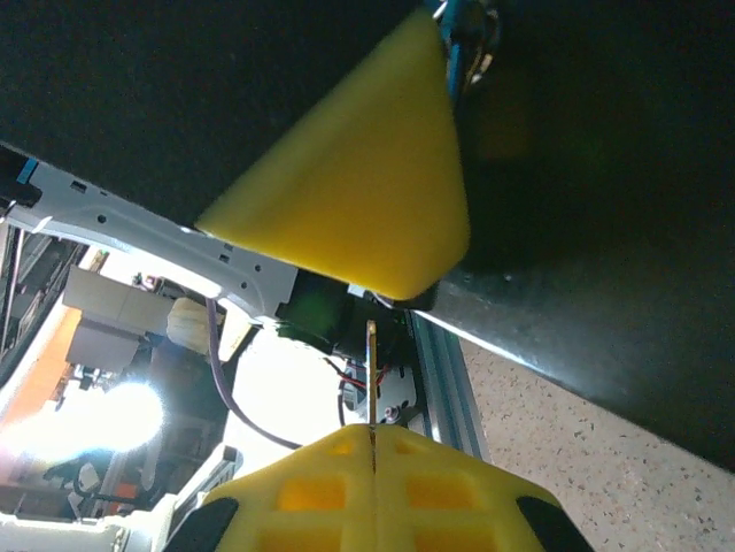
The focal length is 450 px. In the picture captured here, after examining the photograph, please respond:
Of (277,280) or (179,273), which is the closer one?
(179,273)

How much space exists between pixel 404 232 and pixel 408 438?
0.04m

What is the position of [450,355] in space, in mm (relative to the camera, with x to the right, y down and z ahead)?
(72, 66, 395)

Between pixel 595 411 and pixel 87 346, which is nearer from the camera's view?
pixel 595 411

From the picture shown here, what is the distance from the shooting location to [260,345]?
93.7cm

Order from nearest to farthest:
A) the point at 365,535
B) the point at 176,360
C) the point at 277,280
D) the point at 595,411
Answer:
the point at 365,535 < the point at 595,411 < the point at 277,280 < the point at 176,360

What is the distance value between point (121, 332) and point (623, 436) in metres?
5.33

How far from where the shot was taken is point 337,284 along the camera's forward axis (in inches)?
16.42

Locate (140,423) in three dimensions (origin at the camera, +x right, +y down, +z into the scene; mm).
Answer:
(-513, 321, 1001)

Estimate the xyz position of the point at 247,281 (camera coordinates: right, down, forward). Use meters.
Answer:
(-0.100, 0.000, 0.370)

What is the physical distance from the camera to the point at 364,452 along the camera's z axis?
76 mm

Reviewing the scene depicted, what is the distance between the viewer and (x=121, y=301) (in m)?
4.84

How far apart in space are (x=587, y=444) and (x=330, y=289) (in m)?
0.24

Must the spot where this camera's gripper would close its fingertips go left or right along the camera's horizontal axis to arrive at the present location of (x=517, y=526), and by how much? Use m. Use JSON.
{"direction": "right", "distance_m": 0.017}

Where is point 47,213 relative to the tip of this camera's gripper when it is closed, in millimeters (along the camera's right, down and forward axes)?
(-206, -77, 190)

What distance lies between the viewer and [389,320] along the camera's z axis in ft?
1.48

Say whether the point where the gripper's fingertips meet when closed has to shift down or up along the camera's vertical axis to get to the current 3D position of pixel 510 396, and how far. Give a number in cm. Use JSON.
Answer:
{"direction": "down", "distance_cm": 4.8}

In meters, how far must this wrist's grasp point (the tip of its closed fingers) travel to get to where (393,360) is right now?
0.36

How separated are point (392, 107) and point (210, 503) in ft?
0.19

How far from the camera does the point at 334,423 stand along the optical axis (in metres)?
0.53

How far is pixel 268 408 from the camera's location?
0.75 meters

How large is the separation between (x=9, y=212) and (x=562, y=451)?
36.6 centimetres

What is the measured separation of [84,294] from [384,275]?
5514 mm

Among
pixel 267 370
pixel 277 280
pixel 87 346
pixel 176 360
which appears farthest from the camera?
pixel 87 346

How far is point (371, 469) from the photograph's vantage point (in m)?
0.07

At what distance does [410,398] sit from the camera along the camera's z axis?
1.339 ft

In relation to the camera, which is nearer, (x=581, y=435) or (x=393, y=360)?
(x=581, y=435)
